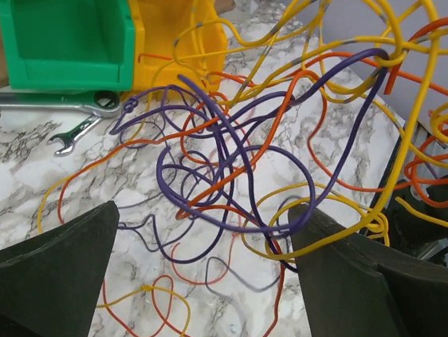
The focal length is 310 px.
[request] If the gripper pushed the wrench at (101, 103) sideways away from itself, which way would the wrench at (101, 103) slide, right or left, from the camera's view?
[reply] Left.
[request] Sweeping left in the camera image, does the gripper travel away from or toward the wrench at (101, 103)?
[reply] Toward.
